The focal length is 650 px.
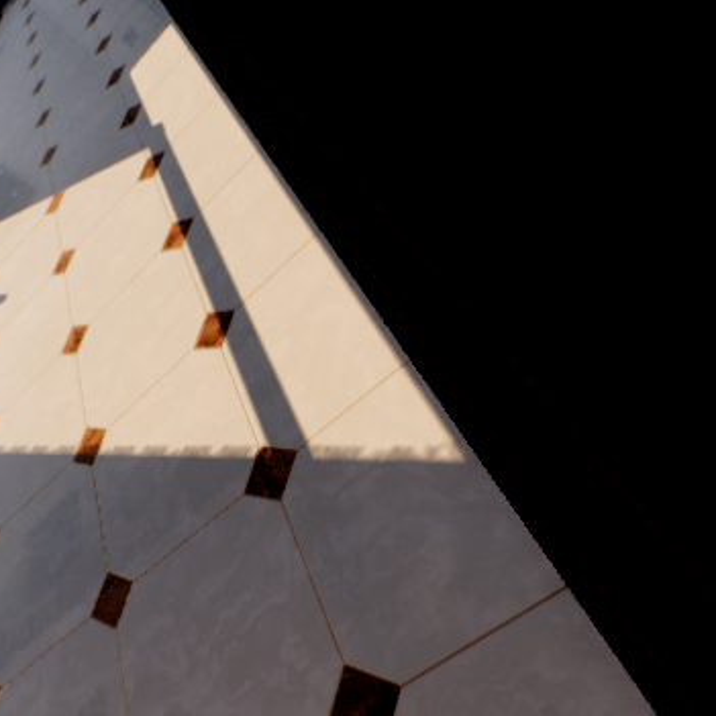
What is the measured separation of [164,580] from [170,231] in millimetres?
1722

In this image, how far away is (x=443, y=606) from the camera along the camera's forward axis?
1.49 m

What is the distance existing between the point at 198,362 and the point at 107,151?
7.37 feet

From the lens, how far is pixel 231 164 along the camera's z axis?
3031mm

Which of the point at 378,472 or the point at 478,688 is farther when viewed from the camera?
the point at 378,472

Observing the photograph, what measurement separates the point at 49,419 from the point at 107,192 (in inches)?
58.9

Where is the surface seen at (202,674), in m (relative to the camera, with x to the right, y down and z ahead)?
(-0.44, 0.90, 1.74)

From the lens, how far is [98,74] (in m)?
4.82

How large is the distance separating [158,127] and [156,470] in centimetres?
227

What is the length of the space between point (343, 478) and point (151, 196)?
7.19 ft

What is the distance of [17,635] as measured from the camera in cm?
227

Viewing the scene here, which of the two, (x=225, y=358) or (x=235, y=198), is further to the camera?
(x=235, y=198)

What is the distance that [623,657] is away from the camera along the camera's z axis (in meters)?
1.26

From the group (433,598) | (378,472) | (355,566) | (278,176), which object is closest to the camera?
(433,598)

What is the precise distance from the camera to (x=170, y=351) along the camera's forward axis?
8.52 ft

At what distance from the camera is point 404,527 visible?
1645mm

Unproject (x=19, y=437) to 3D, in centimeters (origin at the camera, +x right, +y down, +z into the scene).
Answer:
(-167, 39, 299)

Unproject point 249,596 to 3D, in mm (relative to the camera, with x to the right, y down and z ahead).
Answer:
(-312, 683, 1789)

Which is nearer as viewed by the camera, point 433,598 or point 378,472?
point 433,598

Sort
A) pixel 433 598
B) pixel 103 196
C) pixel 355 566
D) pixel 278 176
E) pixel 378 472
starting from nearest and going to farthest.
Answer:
1. pixel 433 598
2. pixel 355 566
3. pixel 378 472
4. pixel 278 176
5. pixel 103 196

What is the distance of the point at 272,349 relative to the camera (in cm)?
225

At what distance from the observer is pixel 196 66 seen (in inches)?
149

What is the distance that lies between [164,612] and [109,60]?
14.3 ft
